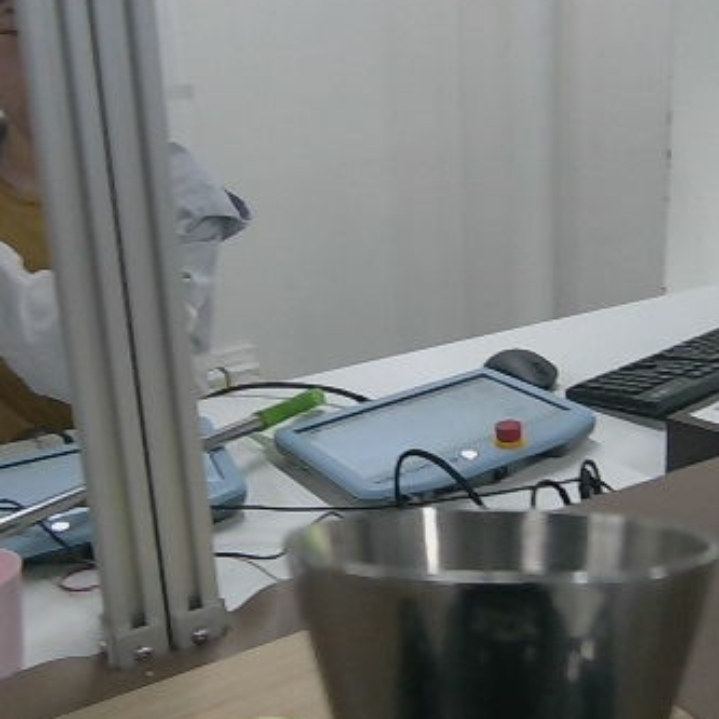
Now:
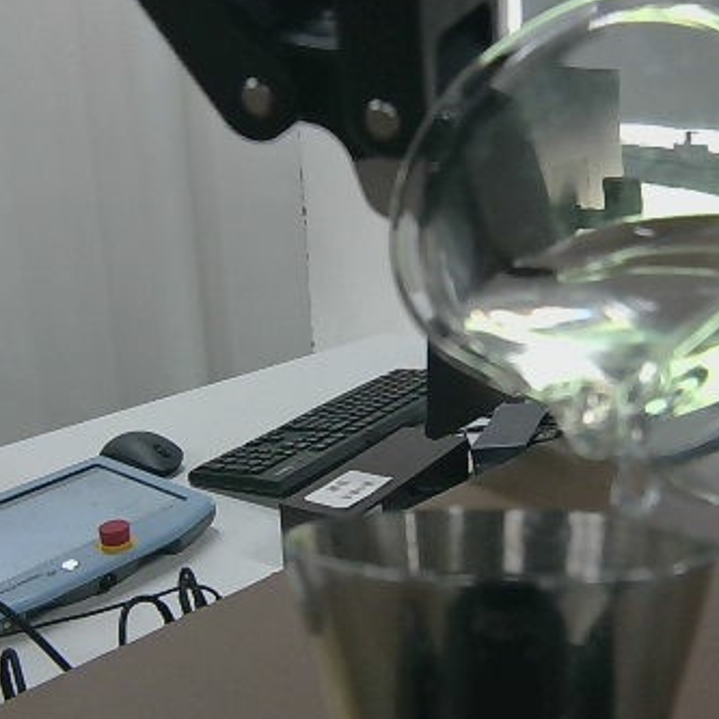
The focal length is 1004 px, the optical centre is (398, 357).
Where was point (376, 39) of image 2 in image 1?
out of view
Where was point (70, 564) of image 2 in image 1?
[469, 454]
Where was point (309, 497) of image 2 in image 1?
[696, 415]
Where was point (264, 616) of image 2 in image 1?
[672, 505]
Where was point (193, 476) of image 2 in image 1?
[570, 392]
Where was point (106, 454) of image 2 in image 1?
[490, 366]
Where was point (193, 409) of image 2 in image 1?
[563, 334]
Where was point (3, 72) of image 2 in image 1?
[384, 20]
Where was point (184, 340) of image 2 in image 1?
[534, 279]
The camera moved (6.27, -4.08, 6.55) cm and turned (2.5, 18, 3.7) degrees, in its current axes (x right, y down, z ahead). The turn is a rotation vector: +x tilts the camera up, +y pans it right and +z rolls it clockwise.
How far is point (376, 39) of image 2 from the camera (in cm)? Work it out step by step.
Same point in image 1: out of view, so can't triangulate
Estimated depth ≈ 13.3 cm
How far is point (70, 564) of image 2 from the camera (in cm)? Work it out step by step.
Same point in image 1: (469, 454)
Lens distortion: small
With the camera's turn undone = (469, 454) rotated by (-2.5, -18, -3.7) degrees = (156, 508)
Disparity in x = 156 − 70 = 86 px
Pixels from centre = 156 − 398 = -242 px
Depth = (focal length × move right − pixels from centre × move ahead) / disparity = (1004 × 6.27 − (-242) × 6.55) / 86 = (6295.08 − (-1585.1)) / 86 = 7880.18 / 86 = 91.6 cm
